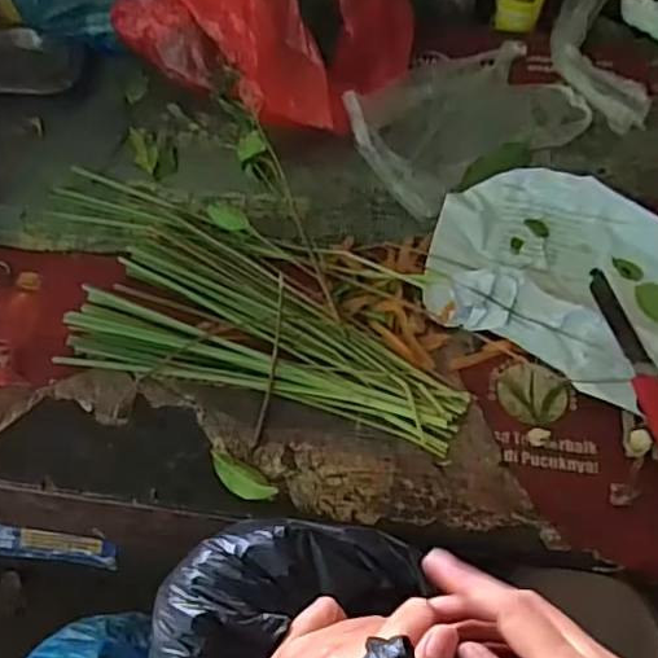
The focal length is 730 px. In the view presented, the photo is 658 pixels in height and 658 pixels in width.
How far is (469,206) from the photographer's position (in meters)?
0.66

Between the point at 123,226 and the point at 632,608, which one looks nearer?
the point at 632,608

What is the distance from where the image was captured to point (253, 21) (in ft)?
2.22

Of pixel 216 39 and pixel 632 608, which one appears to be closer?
pixel 632 608

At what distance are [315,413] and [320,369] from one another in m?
0.04

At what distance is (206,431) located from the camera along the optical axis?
52.9cm

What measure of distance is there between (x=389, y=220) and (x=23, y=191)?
0.33m

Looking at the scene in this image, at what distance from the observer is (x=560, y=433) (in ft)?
1.76

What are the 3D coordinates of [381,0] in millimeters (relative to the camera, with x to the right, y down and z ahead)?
(52, -322, 772)

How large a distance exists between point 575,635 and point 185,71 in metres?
0.60

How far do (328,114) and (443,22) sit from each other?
279 millimetres

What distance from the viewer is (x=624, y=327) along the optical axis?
0.55 meters

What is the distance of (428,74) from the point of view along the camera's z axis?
2.450ft

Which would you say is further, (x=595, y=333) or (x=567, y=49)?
(x=567, y=49)

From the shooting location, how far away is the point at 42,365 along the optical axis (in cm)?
56.2

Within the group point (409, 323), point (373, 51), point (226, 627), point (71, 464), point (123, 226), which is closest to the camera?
point (226, 627)

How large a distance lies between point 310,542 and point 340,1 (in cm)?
54.8

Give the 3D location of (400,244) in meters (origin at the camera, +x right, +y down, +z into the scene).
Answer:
(0.061, -0.071, 0.641)

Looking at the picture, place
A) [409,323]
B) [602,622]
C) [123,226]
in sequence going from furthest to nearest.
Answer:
[123,226], [409,323], [602,622]

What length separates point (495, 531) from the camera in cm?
49.0

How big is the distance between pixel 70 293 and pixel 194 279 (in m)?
0.10

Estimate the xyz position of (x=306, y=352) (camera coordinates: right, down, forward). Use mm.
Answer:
(-17, 19, 563)

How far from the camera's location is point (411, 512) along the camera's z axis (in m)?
0.50
